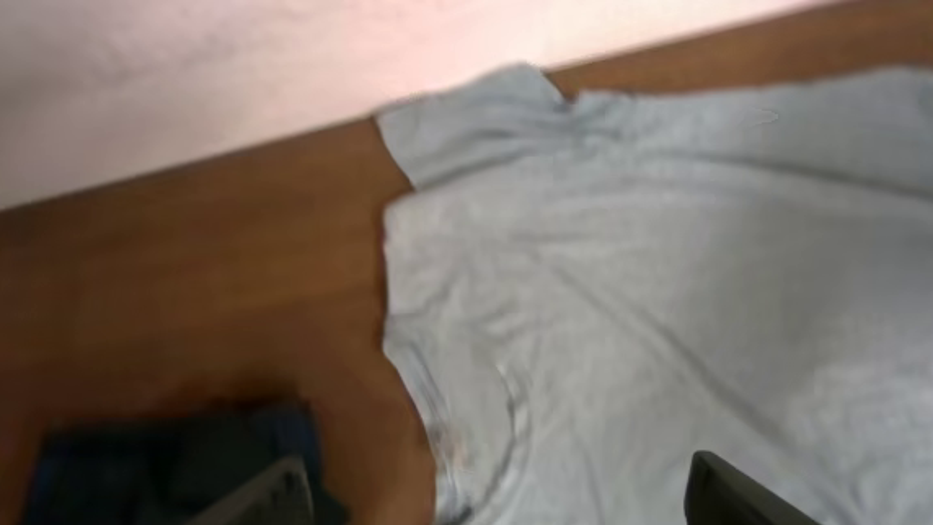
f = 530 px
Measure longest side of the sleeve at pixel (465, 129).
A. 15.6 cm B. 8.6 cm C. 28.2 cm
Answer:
A
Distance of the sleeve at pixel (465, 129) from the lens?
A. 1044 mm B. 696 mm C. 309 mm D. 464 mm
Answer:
D
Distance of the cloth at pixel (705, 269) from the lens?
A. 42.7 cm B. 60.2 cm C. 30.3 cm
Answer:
A
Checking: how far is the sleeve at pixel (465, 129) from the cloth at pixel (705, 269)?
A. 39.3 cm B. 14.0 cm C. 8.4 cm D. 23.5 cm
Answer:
D
